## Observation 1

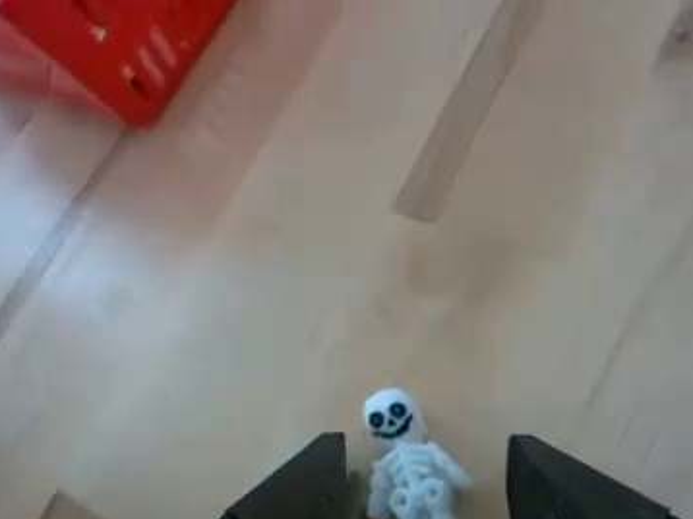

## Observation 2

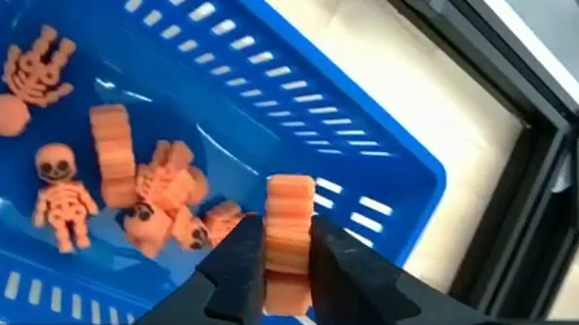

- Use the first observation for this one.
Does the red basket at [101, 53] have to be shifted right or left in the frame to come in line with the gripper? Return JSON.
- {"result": "right"}
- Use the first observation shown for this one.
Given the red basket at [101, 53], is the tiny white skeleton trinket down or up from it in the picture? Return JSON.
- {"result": "down"}
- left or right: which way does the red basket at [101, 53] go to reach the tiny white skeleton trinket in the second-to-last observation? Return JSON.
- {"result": "right"}
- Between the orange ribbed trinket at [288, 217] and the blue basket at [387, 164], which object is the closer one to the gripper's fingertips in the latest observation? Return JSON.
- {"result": "orange ribbed trinket"}
